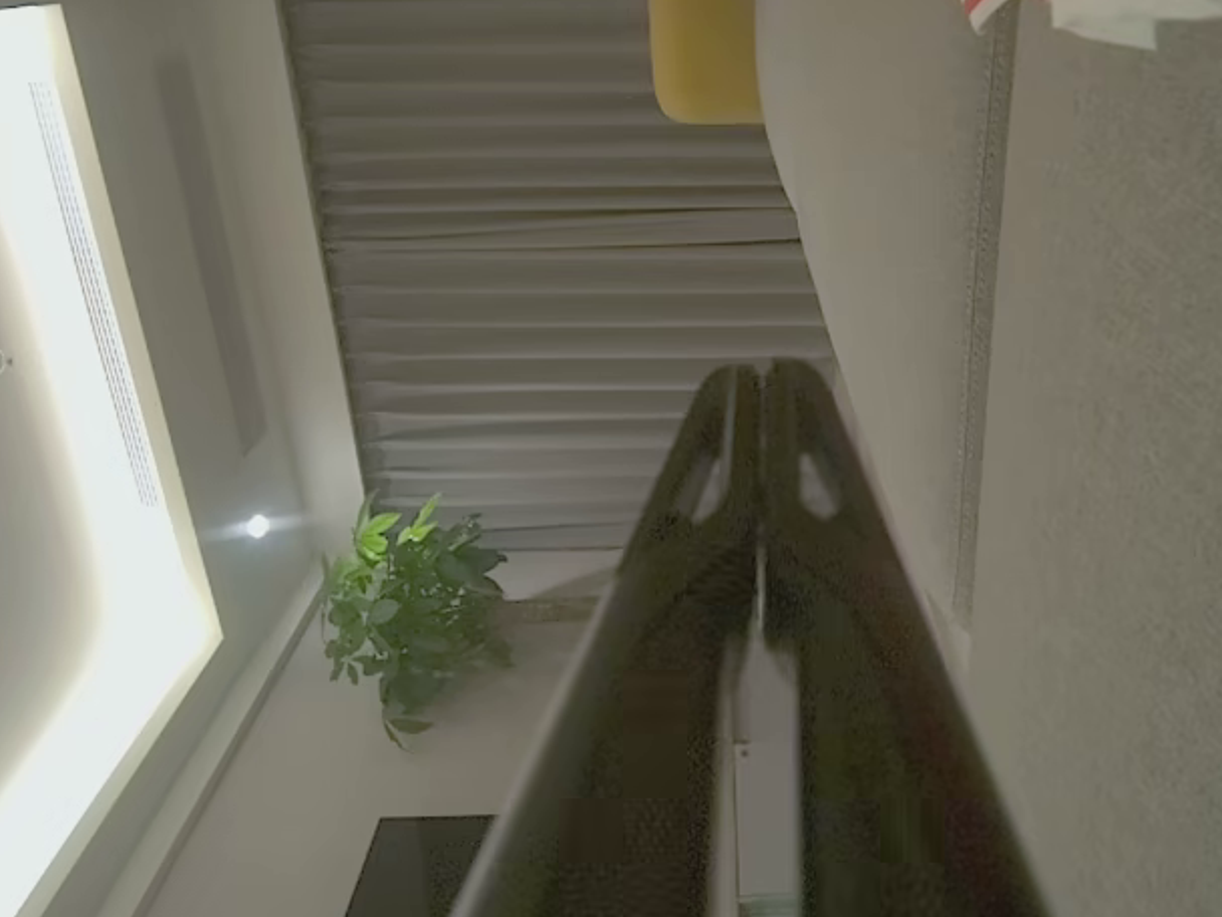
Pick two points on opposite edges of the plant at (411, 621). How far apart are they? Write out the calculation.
Actual size ≈ 57.6 cm
Endpoints: (328, 627), (495, 616)
Apparent size = √((495 - 328)² + (627 - 616)²) = 167 px
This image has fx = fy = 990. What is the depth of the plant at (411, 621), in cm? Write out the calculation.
Depth = focal length · actual size / apparent size = 990 · 57.6 / 167 = 341.5 cm
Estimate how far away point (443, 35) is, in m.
3.607
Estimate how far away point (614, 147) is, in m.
3.782
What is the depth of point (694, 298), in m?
4.018
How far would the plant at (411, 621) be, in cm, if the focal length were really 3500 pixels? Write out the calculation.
Depth = focal length · actual size / apparent size = 3500 · 57.6 / 167 = 1207.2 cm
